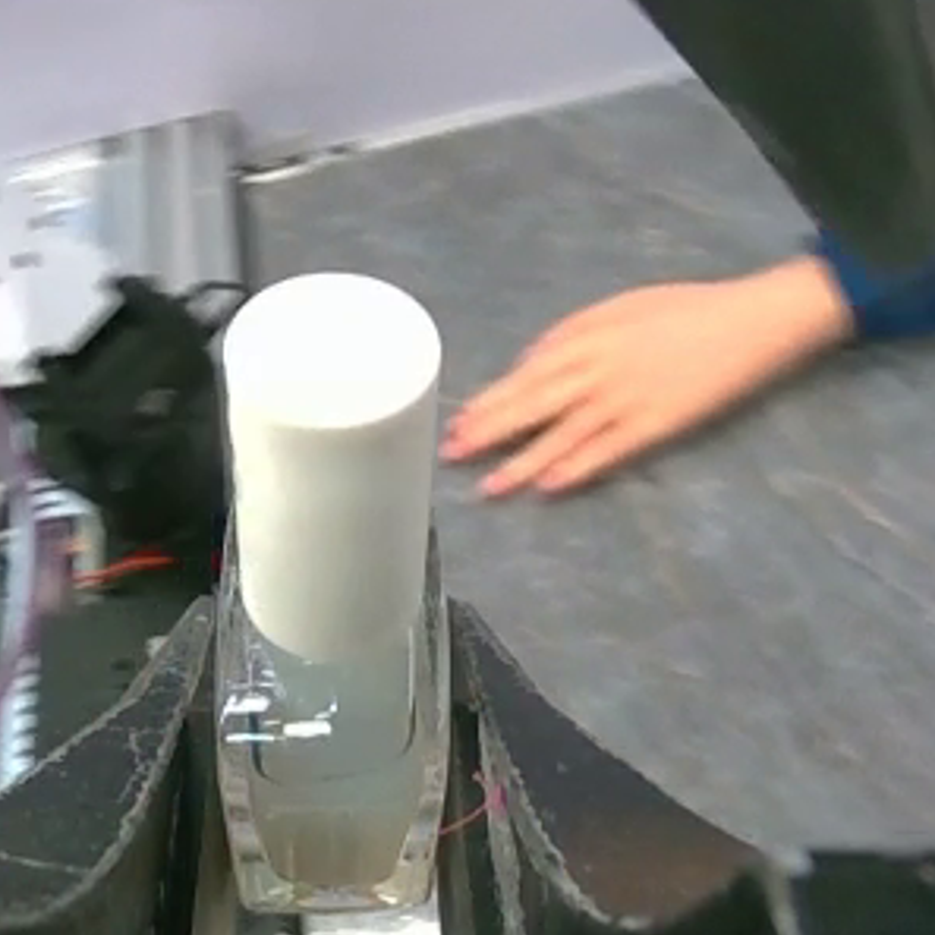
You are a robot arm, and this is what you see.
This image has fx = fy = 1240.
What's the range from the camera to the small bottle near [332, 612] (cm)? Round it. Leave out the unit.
10
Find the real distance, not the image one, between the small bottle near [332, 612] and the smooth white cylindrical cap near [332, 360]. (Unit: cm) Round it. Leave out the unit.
2
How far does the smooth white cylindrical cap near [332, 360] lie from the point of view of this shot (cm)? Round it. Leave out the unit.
9
